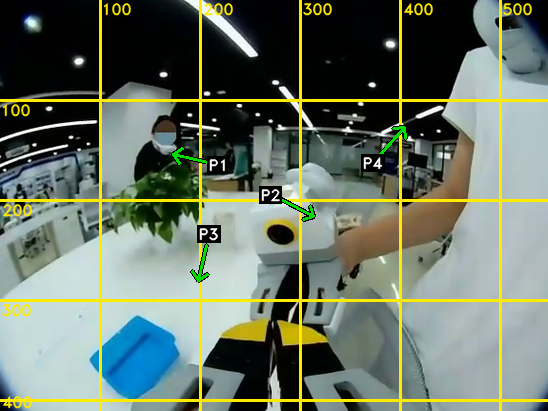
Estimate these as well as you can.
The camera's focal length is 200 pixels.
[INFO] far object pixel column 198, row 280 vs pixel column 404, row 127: pixel column 404, row 127
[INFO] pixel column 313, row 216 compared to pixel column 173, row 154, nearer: pixel column 313, row 216
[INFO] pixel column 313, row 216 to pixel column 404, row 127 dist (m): 6.16
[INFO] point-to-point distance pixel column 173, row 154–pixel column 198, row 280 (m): 1.28
